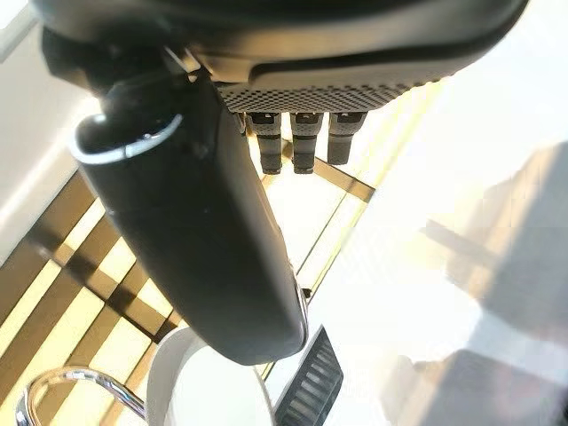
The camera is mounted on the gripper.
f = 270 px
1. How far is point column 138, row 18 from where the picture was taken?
3.9 centimeters
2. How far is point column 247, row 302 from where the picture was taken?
7.0 centimeters
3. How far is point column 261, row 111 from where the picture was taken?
8.3 centimeters
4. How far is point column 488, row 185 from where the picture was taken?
19.6 centimeters
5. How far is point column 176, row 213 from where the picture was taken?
5.0 centimeters
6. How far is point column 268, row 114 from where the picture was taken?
12.7 centimeters
